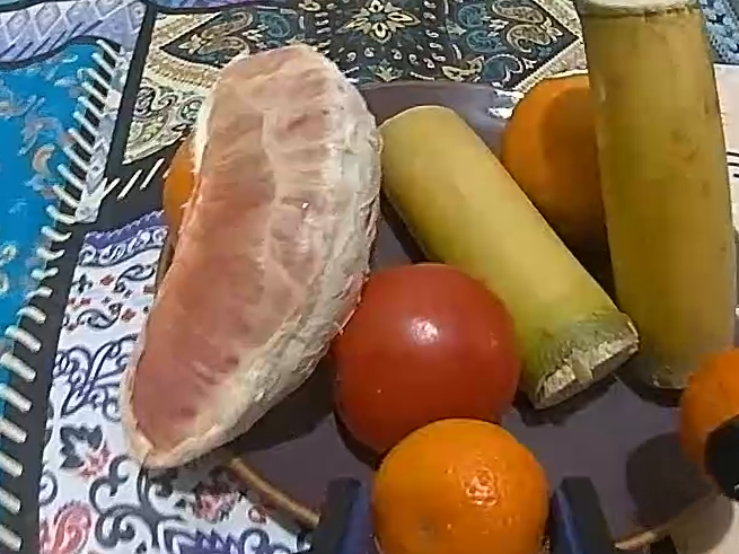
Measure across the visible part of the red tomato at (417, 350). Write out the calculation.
Actual span ≈ 4.4 cm
Endpoints: (335, 373), (514, 325)
Span in pixels = sqrt((514 - 335)^2 + (373 - 325)^2) = 185 px
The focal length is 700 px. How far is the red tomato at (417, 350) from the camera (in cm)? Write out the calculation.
Depth = focal length * actual span / span in pixels = 700 * 4.4 / 185 = 16.6 cm
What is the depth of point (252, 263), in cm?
14.4
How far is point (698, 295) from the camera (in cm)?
18.0
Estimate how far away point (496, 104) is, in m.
0.262
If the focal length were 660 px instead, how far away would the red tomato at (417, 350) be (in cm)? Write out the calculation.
Depth = focal length * actual span / span in pixels = 660 * 4.4 / 185 = 15.7 cm
